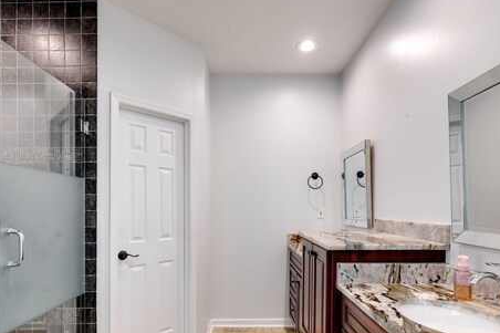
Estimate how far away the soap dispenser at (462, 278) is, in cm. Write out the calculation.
Endpoints: (462, 255), (462, 300)
Real size: about 17.6 cm
Size in the image = 300 - 255 = 45 px
Focal length: about 300 px
Depth = focal length * real size / size in the image = 300 * 17.6 / 45 = 117.3 cm
